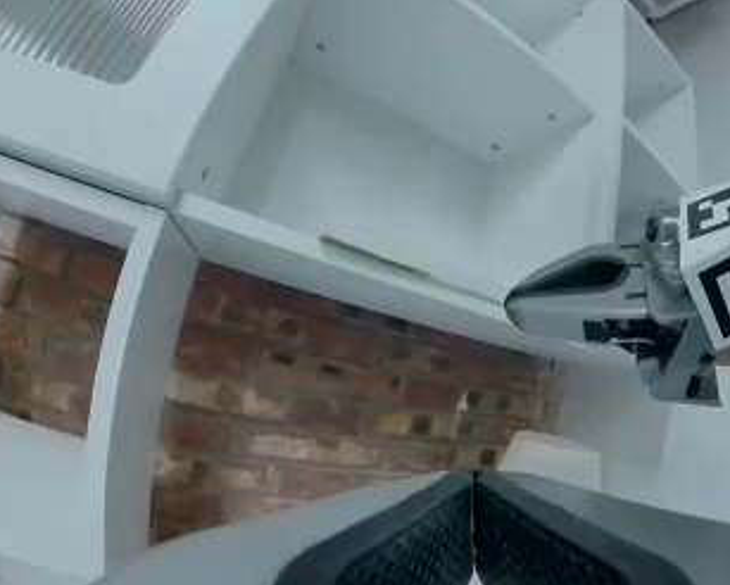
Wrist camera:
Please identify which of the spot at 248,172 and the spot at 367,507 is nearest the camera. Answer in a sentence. It looks like the spot at 367,507 is nearer.
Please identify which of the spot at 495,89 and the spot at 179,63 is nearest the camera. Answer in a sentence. It looks like the spot at 179,63 is nearer.
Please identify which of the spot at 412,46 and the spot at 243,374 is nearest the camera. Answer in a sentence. It looks like the spot at 412,46 is nearer.
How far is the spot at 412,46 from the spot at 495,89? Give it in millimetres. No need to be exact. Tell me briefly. Roughly 123 millimetres in a straight line.
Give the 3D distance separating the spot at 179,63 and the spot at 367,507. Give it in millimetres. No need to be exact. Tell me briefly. Best guess: 277 millimetres.
